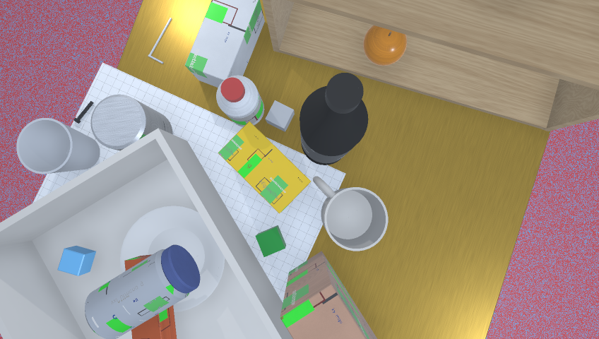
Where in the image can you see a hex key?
(157,42)

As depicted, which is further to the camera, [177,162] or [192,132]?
[192,132]

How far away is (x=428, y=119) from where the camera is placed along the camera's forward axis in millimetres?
603

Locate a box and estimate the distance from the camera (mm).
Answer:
[225, 40], 540 mm

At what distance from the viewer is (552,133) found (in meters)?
1.320

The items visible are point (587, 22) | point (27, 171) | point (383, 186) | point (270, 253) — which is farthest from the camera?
point (27, 171)

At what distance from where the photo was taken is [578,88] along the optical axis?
0.540 metres

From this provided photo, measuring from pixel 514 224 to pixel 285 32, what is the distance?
473 millimetres

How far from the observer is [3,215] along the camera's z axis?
4.360 feet

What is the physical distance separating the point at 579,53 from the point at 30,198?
5.159 ft

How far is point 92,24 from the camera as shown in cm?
136.7

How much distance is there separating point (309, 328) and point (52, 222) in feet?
1.430

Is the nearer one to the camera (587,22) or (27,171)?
(587,22)

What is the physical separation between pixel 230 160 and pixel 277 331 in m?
0.231

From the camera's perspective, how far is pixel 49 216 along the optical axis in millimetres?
534

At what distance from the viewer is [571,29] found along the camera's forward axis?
1.371 ft

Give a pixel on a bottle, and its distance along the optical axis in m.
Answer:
(333, 119), 0.348 m

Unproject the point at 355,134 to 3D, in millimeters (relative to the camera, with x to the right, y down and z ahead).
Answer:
(59, -37, 397)

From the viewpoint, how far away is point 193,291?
57.7 centimetres

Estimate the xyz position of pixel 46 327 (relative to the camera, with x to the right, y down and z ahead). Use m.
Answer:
(-0.356, 0.222, 0.530)

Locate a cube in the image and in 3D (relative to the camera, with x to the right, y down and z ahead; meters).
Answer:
(280, 116), at (-0.030, -0.081, 0.574)
